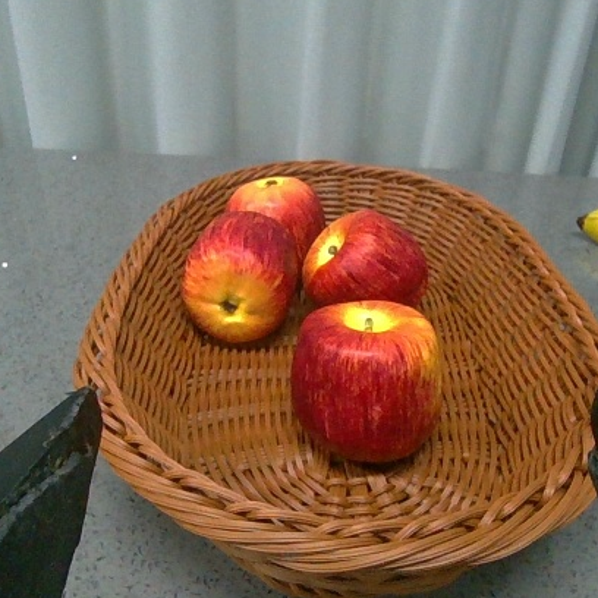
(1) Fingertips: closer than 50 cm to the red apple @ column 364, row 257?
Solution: yes
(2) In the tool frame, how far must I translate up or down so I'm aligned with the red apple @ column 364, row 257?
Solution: The up/down move of the end effector in its own frame that lines it up with the red apple @ column 364, row 257 is 8.0 cm down.
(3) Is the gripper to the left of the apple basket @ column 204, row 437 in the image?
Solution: no
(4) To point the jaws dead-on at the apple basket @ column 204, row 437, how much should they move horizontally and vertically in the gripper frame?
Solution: Shift 4.6 cm to the left and 13.4 cm down.
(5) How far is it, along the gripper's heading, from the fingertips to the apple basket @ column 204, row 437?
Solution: Roughly 12.2 cm ahead of the tips.
